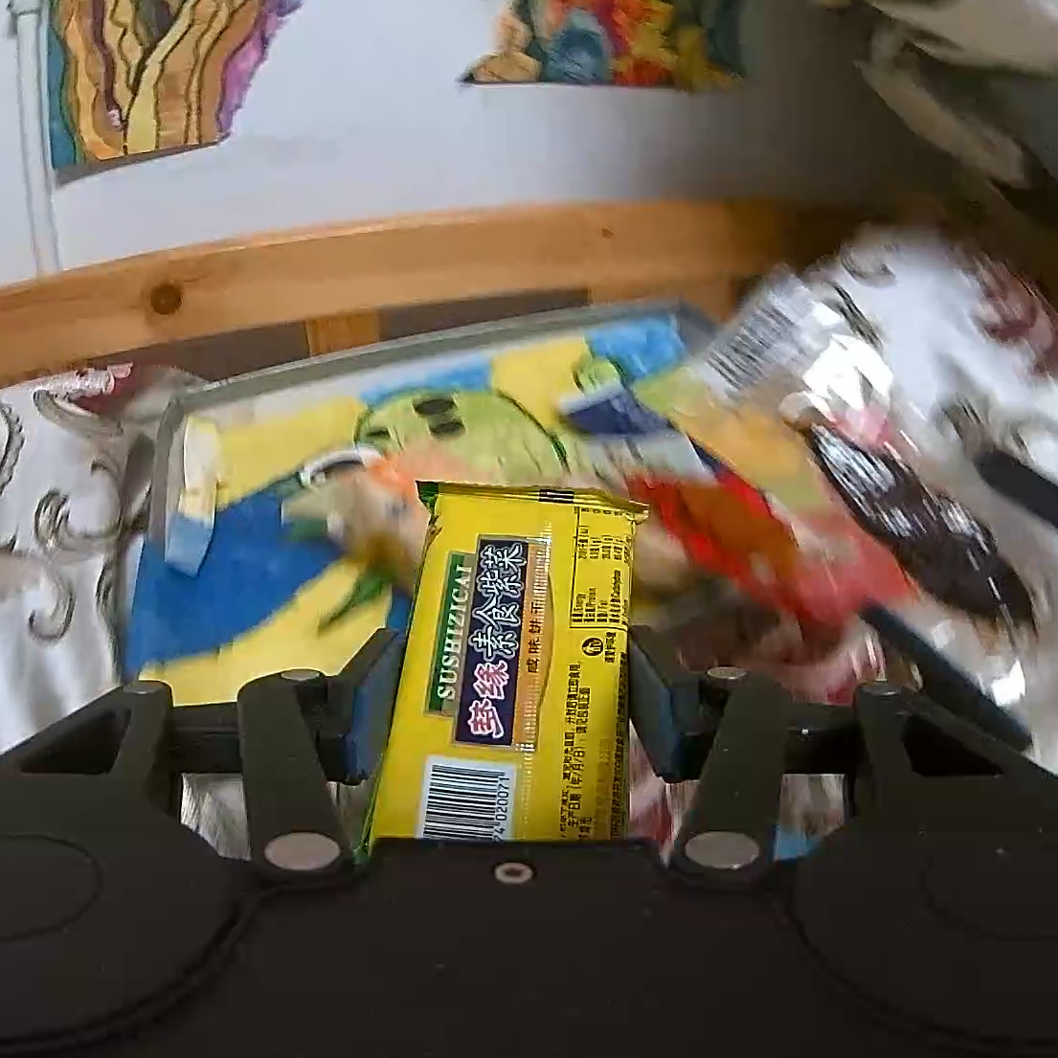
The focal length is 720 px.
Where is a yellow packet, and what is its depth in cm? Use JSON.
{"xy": [507, 740], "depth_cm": 12.8}
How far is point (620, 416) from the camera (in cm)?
39.9
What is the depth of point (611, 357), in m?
0.462
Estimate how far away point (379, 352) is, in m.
0.429
